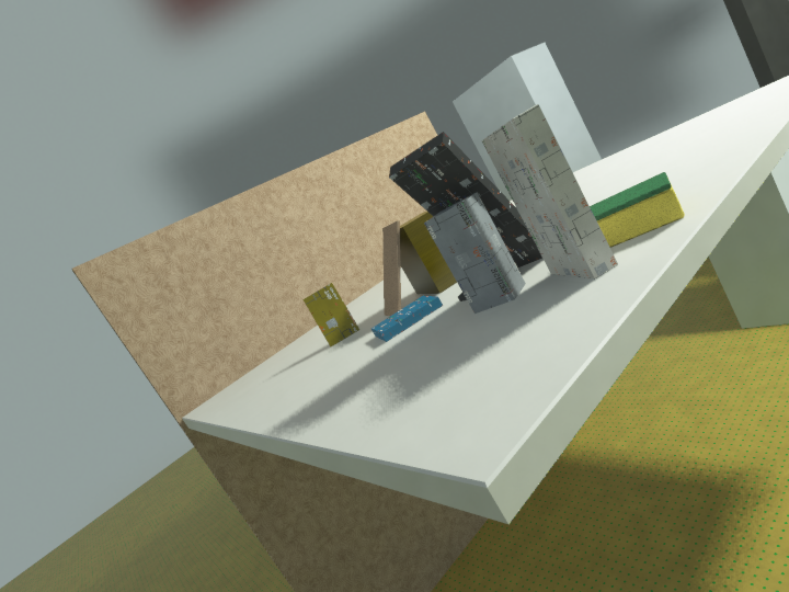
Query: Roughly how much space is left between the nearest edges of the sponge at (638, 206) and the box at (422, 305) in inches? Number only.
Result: 8.4
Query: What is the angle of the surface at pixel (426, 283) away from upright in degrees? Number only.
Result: 0
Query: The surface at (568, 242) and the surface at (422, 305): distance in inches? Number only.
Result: 10.9
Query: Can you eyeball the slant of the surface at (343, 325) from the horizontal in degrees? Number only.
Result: 76
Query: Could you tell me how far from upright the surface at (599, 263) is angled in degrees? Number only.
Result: 0
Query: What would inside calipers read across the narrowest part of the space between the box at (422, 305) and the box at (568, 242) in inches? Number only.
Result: 7.5
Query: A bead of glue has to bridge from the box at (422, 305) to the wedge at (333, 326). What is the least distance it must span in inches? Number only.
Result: 5.3
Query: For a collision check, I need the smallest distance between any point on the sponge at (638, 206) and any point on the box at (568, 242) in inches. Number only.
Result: 0.3
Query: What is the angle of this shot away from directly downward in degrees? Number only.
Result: 81
